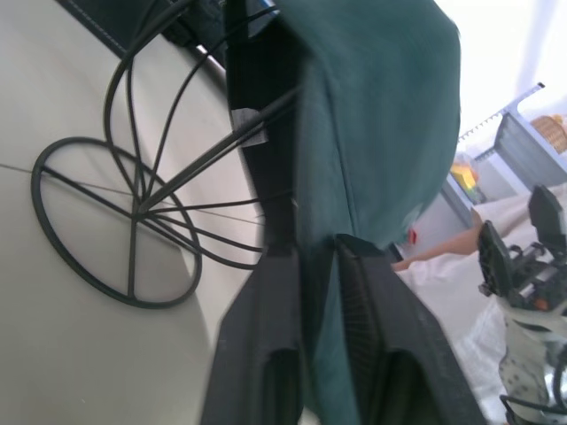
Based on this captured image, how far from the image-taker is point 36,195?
0.585ft

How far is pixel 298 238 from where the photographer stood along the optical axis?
0.09 m

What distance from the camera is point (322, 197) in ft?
0.32

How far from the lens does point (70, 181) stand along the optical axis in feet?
0.67

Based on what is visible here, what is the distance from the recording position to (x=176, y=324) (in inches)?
8.57

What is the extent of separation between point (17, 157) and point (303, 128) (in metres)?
0.17

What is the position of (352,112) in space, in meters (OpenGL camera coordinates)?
(0.020, 0.030, -0.102)

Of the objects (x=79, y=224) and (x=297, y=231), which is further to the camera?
(x=79, y=224)

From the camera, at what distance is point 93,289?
180 millimetres

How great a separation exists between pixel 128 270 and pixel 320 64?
0.17 m

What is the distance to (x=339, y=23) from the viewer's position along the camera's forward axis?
10.4cm

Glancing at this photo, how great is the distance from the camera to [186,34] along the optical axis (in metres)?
0.51

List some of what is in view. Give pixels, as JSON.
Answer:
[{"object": "black wire hat stand", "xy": [133, 221]}]

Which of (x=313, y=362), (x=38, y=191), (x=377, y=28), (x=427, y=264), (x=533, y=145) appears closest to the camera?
(x=313, y=362)

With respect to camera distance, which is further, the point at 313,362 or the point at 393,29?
the point at 393,29

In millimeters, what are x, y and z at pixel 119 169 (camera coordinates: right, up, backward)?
(-116, 33, -249)

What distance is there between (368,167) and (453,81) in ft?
0.21

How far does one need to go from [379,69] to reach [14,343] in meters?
0.17
